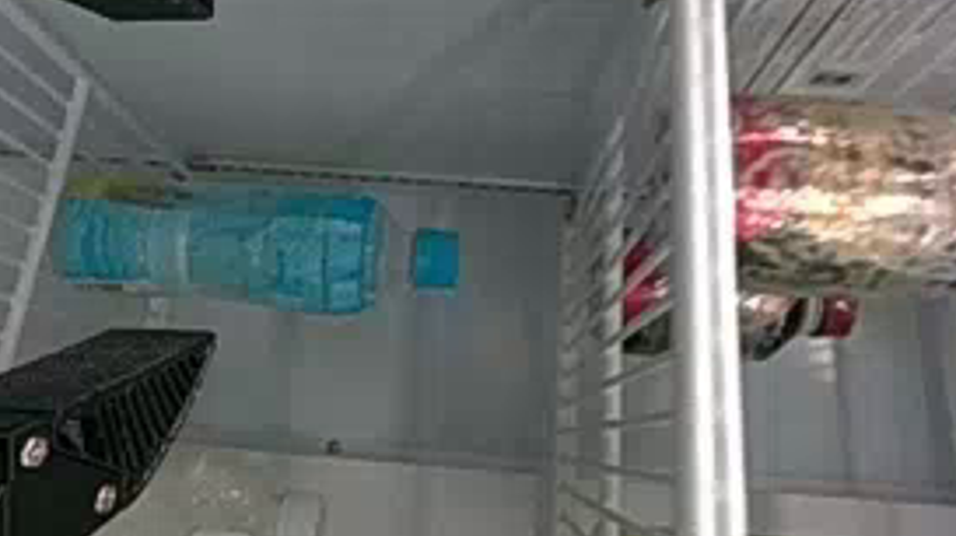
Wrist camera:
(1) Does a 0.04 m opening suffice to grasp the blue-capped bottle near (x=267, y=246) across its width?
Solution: No
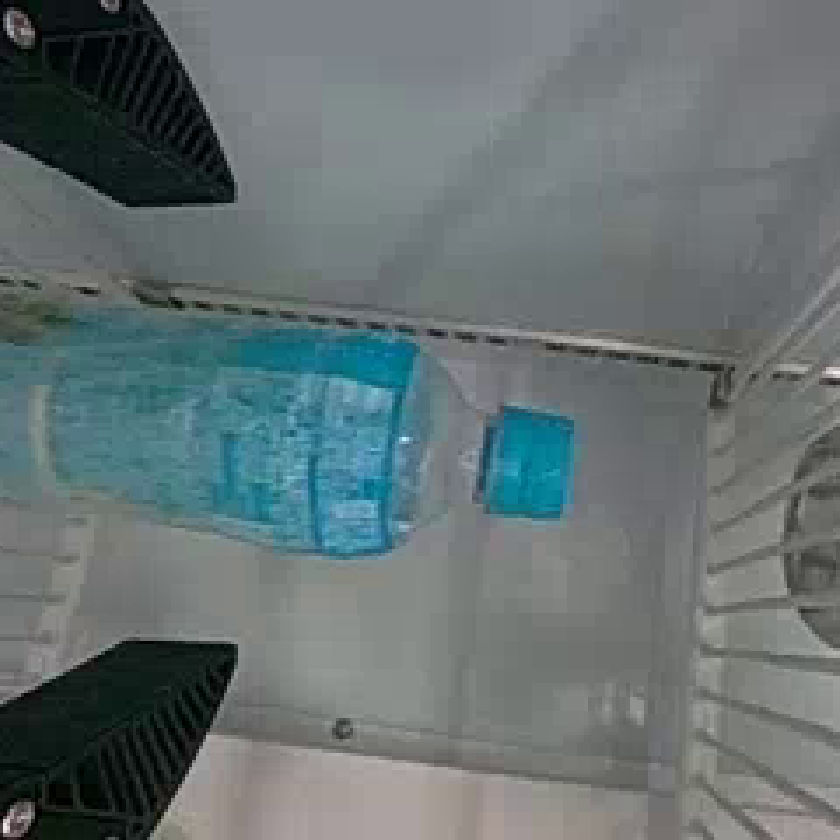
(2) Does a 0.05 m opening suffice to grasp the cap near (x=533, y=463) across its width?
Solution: Yes
